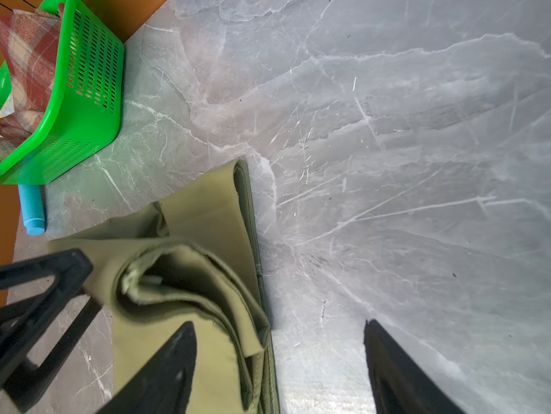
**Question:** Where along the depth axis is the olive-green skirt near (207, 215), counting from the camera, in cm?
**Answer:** Roughly 24.3 centimeters.

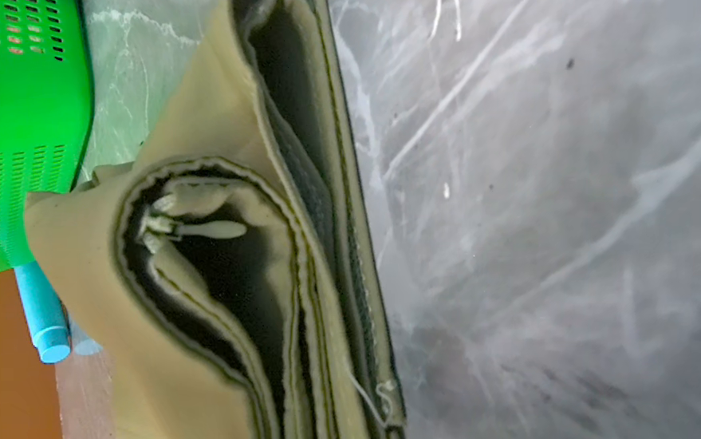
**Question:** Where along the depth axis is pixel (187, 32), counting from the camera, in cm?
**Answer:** Roughly 23.0 centimeters.

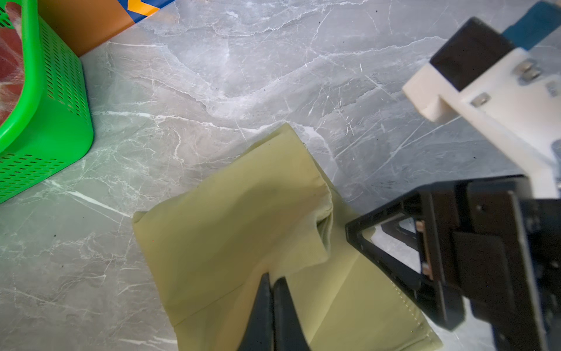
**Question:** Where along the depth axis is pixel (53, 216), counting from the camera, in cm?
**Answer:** Roughly 26.5 centimeters.

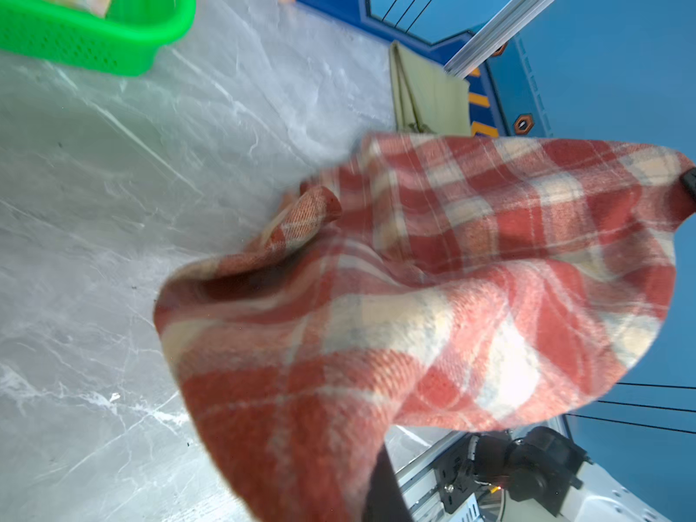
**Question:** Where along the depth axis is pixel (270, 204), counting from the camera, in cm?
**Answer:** Roughly 39.0 centimeters.

